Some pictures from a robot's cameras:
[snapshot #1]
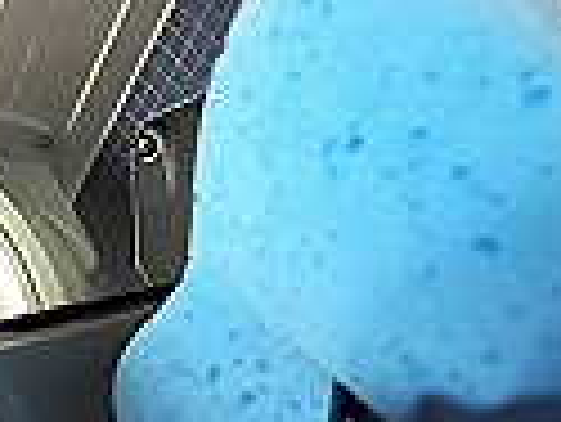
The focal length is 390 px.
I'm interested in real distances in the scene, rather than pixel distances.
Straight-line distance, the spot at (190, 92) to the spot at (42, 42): 35.5 cm.
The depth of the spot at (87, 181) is 117.2 cm.
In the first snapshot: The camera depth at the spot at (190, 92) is 99.7 cm.
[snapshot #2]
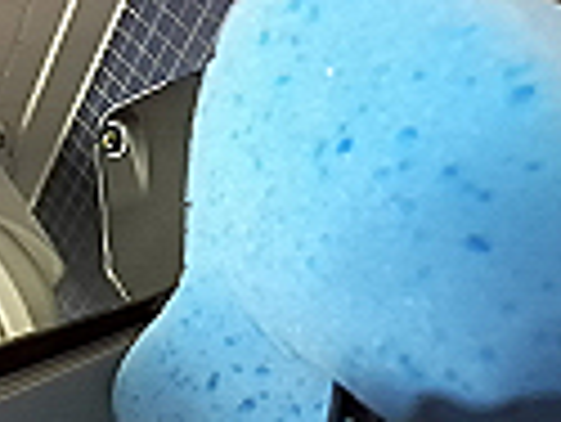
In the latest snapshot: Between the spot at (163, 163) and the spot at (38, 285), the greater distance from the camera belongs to the spot at (38, 285).
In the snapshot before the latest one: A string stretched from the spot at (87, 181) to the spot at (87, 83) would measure 27.4 cm.
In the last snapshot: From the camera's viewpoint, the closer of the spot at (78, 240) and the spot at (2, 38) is the spot at (2, 38).
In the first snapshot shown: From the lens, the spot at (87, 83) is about 110.5 cm away.
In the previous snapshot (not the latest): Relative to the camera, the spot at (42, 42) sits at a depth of 96.7 cm.
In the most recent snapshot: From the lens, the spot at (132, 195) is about 60.5 cm away.
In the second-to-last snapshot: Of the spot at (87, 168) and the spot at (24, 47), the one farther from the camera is the spot at (87, 168).
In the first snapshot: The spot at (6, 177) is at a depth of 92.9 cm.
